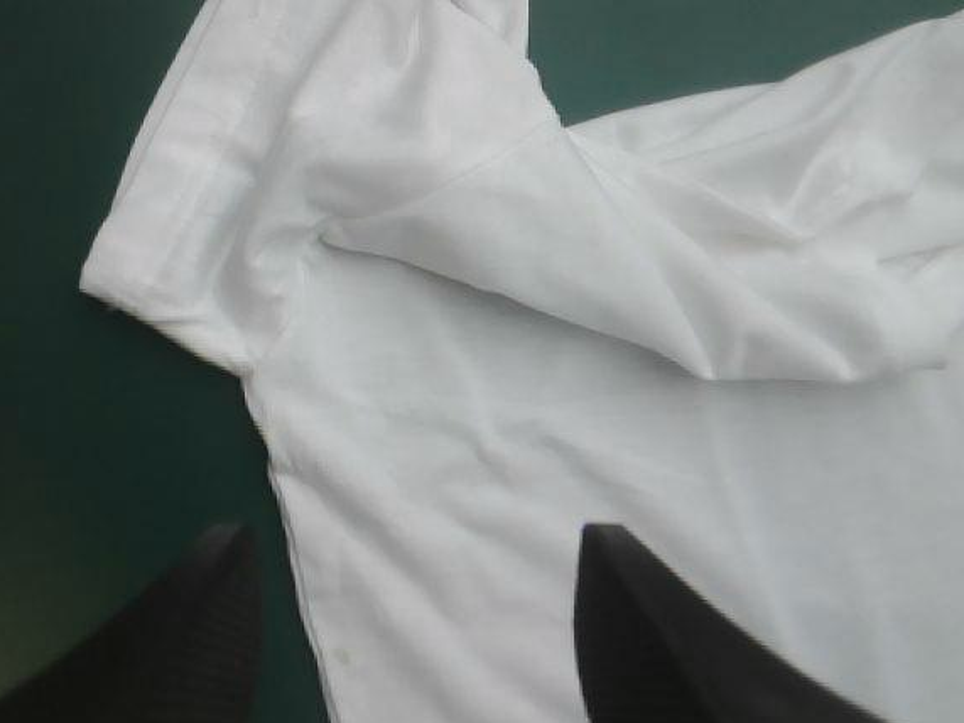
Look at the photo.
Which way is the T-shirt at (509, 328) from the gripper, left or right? I'd say right.
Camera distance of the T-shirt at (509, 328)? The camera is 12.0 in from the T-shirt at (509, 328).
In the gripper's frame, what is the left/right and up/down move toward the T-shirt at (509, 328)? In the gripper frame, pointing the fingers straight at the T-shirt at (509, 328) calls for a shift of 1.3 in right and 0.9 in down.
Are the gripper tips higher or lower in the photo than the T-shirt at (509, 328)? The gripper tips are lower in the photo.
